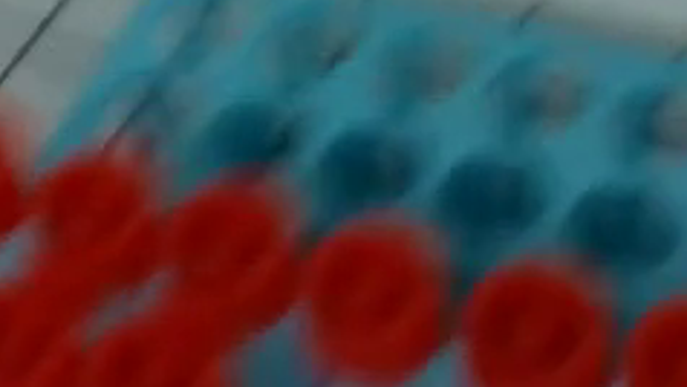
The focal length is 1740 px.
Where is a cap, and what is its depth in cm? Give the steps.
Pixel: (538, 322)
Edges: (466, 346), (613, 346)
Size in pixels = 613 - 466 = 147 px
Physical size ≈ 2.9 cm
Distance from the camera = focal length × physical size / size in pixels = 1740 × 2.9 / 147 = 34.3 cm
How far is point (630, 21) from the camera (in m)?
0.502
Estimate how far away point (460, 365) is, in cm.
37.5
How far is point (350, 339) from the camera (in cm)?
35.3
